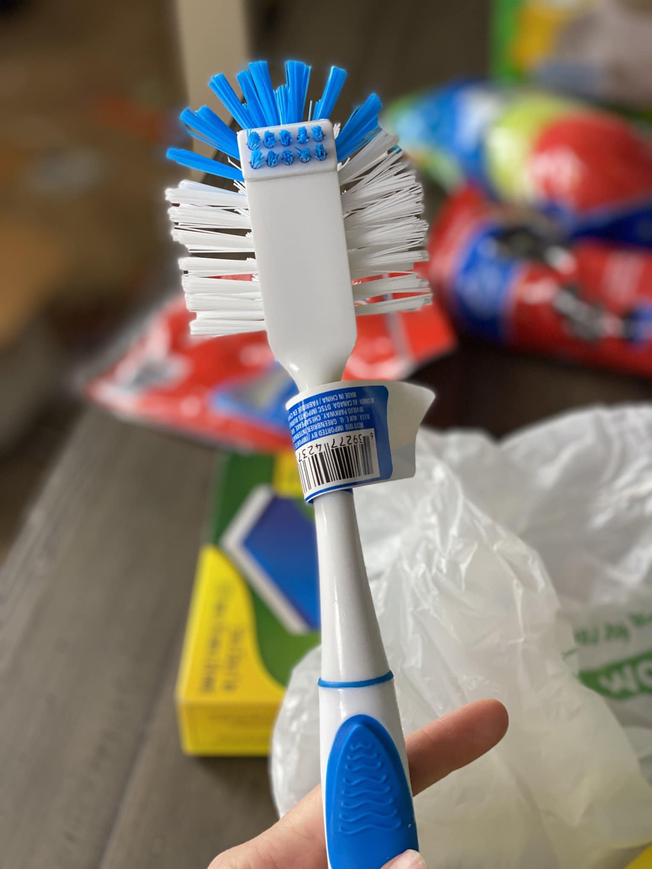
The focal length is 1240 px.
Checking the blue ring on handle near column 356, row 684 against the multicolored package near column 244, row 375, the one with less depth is the blue ring on handle.
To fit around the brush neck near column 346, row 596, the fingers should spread 0.6 in.
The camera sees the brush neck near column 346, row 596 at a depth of 14.9 in.
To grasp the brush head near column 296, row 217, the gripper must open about 3.1 in.
